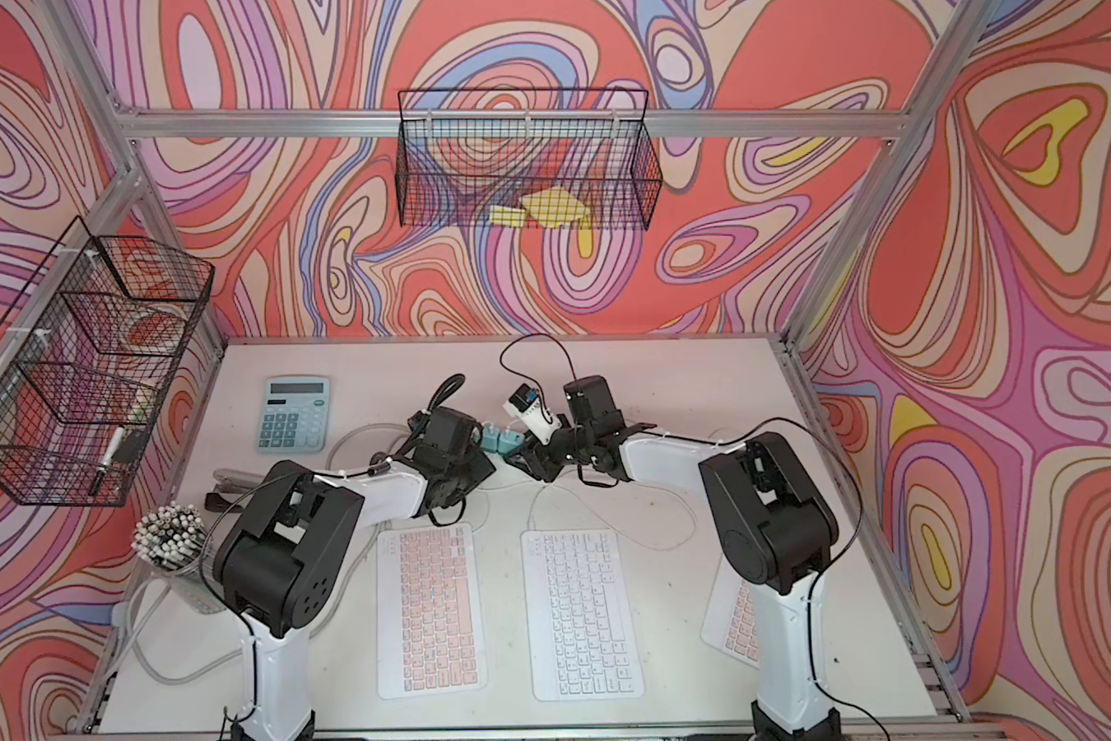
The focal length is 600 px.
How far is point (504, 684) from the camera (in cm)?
81.8
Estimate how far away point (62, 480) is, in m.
0.821
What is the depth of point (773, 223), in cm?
107.4
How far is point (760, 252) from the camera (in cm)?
112.2
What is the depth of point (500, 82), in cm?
89.8
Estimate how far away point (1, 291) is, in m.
0.706
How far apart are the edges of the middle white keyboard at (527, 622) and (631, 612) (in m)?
0.153
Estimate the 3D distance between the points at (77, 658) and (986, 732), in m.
1.227
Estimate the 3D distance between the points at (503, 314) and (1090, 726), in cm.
99.8
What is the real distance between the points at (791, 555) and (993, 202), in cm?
58.7
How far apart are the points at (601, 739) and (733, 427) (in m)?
0.584
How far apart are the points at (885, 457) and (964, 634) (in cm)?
27.9
